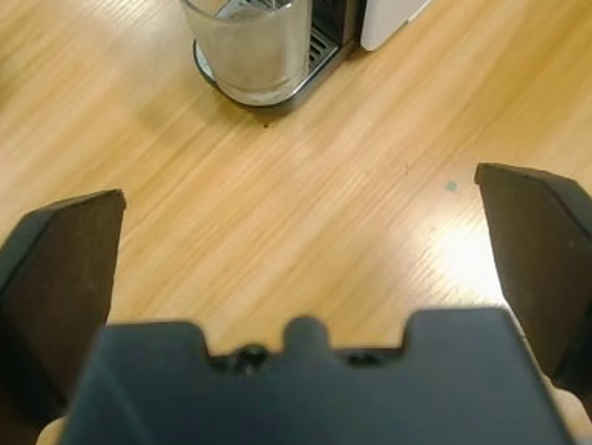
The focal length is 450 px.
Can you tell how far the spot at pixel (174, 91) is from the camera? 32.9 cm
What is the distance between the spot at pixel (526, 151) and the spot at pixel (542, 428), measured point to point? 30.6 cm
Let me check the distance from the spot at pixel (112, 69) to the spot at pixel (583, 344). 34.2 cm
